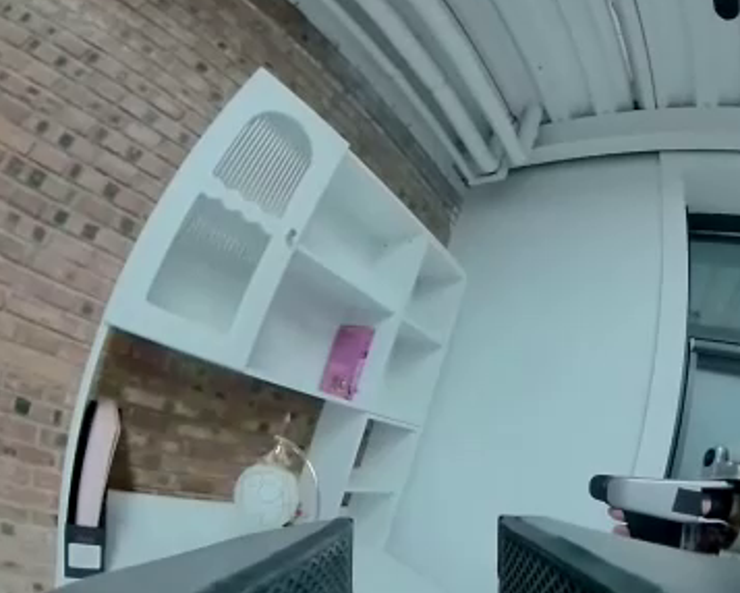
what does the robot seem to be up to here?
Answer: Unclear, maybe approaching the desk and shelves
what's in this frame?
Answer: A tilted wrist-camera view of a white shelving unit and desk against a brick wall, with a pink item on a shelf and the gripper's jaws at the bottom.
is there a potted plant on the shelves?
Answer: No, there's no potted plant on the shelves.
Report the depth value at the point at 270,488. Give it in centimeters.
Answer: About 52.9 centimetres from the camera.
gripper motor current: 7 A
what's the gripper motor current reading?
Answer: The gripper motor current reads 7 A.
